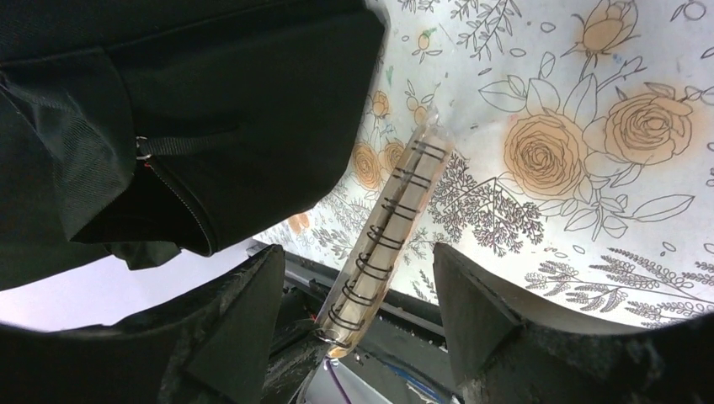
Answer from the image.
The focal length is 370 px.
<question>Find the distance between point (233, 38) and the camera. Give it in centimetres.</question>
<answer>16.9 centimetres</answer>
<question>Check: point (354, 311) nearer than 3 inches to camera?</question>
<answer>no</answer>
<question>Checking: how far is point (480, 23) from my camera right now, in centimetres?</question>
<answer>16.8 centimetres</answer>
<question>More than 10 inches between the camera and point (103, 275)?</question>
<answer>yes</answer>
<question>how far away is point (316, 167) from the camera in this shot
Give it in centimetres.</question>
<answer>25.1 centimetres</answer>
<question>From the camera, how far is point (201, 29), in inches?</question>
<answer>6.5 inches</answer>
